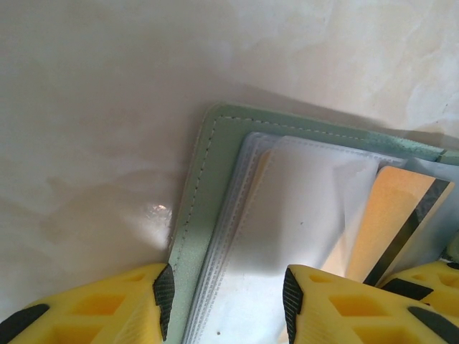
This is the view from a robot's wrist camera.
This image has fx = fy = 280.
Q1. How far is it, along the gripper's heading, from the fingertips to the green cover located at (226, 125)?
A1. 0.6cm

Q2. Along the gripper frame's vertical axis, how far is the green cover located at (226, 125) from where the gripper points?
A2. 5.0cm up

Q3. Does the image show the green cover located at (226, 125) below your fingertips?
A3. no

